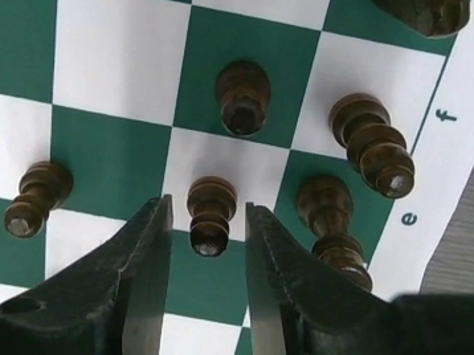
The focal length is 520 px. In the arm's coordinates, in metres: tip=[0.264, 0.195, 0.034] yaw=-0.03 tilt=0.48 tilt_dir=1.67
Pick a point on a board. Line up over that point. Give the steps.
Board: at (17, 1)
Going straight down, the gripper lands at: (205, 215)
Offset right in the picture ≈ -0.055 m
Offset up in the picture ≈ 0.057 m
Picture right, in the arm's axes = (cos(yaw), sin(yaw)) = (cos(-0.03), sin(-0.03)) = (1.000, -0.030)
Picture up, in the arm's axes = (-sin(yaw), cos(yaw)) = (0.030, 1.000)
Move = offset right × picture right + offset up × picture up = -0.055 × (1.000, -0.030) + 0.057 × (0.030, 1.000) = (-0.053, 0.059) m
Target = tip + move = (0.264, 0.195) + (-0.053, 0.059) = (0.211, 0.254) m
Distance to move = √((-0.053)² + 0.059²) = 0.079 m
Lined up already (within 0.02 m)? 0.079 ≥ 0.02, so no
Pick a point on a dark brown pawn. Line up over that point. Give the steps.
Dark brown pawn: at (47, 182)
Going straight down, the gripper lands at: (205, 215)
Offset right in the picture ≈ -0.050 m
Offset up in the picture ≈ 0.004 m
Picture right, in the arm's axes = (cos(yaw), sin(yaw)) = (cos(-0.03), sin(-0.03)) = (1.000, -0.030)
Picture up, in the arm's axes = (-sin(yaw), cos(yaw)) = (0.030, 1.000)
Move = offset right × picture right + offset up × picture up = -0.050 × (1.000, -0.030) + 0.004 × (0.030, 1.000) = (-0.050, 0.005) m
Target = tip + move = (0.264, 0.195) + (-0.050, 0.005) = (0.214, 0.200) m
Distance to move = √((-0.050)² + 0.005²) = 0.050 m
Lined up already (within 0.02 m)? 0.050 ≥ 0.02, so no
